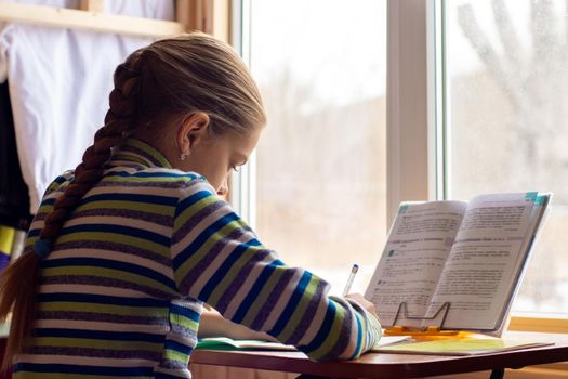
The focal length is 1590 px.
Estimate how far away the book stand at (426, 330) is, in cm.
233.9
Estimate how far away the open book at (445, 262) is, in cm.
239.0
